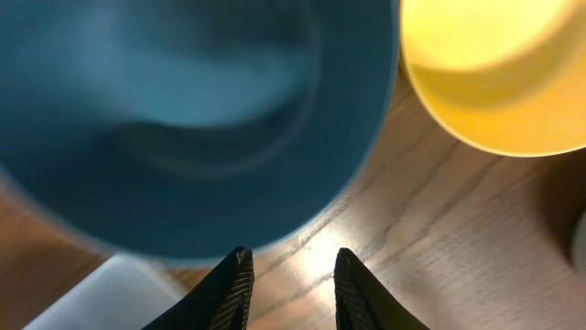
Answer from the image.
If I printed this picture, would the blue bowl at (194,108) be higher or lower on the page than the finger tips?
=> The blue bowl at (194,108) is higher in the picture.
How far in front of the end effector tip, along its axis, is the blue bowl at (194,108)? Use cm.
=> It's 9.8cm.
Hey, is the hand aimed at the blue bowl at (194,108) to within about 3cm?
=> No
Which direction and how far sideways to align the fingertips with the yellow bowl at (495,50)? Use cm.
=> It's 10.8cm to the right.
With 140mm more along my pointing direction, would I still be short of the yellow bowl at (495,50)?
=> No
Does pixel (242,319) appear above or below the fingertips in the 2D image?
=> Pixel (242,319) appears below the fingertips in the 2D image.
